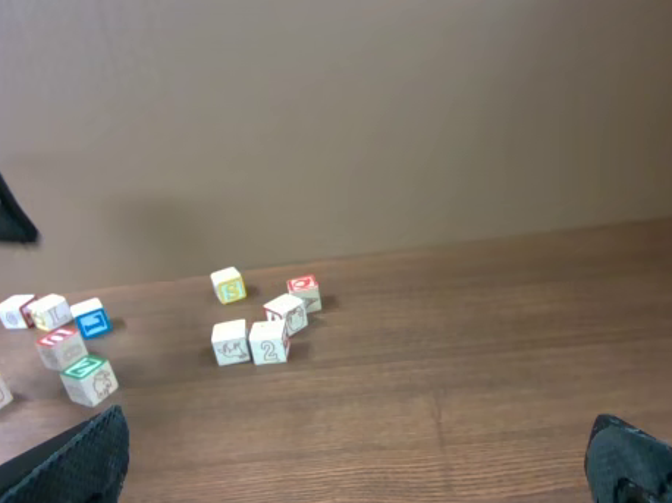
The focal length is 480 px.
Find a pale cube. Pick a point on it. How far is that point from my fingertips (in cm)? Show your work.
Where the fingertips would meet: at (356, 437), depth ≈ 9.5 cm
Pale cube: at (90, 382), depth ≈ 40.7 cm
Forward = object depth - fingertip depth = 40.7 - 9.5 = 31.2 cm
Right of the fingertips ≈ -23.0 cm
Down from the fingertips ≈ 6.8 cm
Straight-line distance = √(forward² + right² + down²) = √(31.2² + (-23.0)² + 6.8²) = 39.4 cm
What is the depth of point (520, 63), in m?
0.563
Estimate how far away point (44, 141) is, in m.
0.561
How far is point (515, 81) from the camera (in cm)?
57.0
